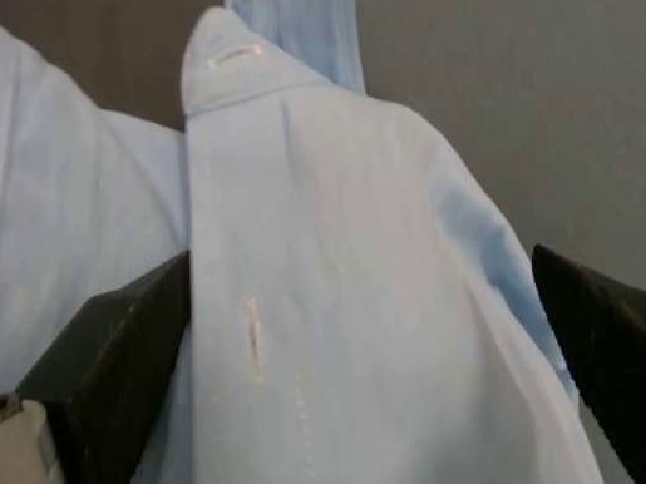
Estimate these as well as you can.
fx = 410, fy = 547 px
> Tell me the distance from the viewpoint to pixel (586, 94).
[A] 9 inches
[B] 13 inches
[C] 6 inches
[B] 13 inches
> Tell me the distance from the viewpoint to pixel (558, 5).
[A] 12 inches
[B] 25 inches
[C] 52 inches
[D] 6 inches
[A] 12 inches
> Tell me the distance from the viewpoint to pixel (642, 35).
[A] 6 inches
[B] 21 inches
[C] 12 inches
[C] 12 inches
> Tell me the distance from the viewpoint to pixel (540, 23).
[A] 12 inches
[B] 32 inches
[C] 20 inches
[A] 12 inches
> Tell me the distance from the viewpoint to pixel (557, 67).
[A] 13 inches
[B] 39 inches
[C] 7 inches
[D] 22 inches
[A] 13 inches
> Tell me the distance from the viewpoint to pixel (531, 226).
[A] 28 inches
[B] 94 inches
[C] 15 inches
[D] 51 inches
[C] 15 inches
